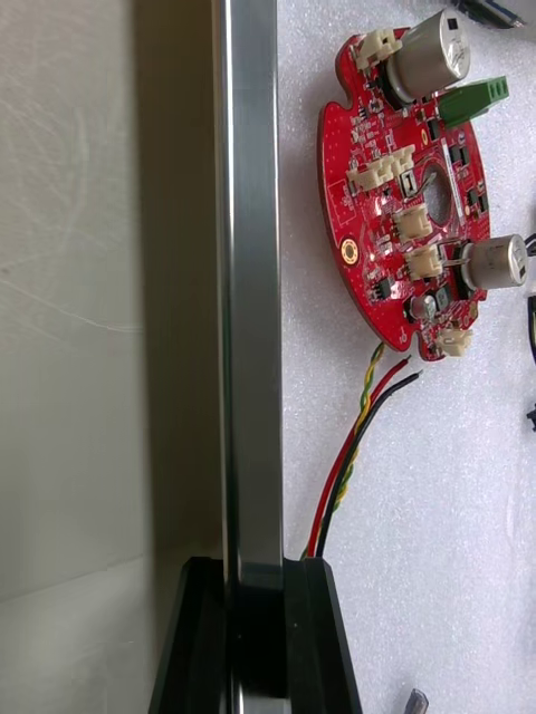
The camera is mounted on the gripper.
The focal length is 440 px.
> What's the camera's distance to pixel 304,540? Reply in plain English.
The depth is 13.3 cm.
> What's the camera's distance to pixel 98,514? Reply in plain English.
The depth is 10.1 cm.
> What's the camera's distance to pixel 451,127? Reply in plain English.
The depth is 13.7 cm.
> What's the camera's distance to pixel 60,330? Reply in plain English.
The depth is 9.4 cm.
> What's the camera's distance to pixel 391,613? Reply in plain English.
The depth is 15.8 cm.
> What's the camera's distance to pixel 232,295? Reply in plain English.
The depth is 8.0 cm.
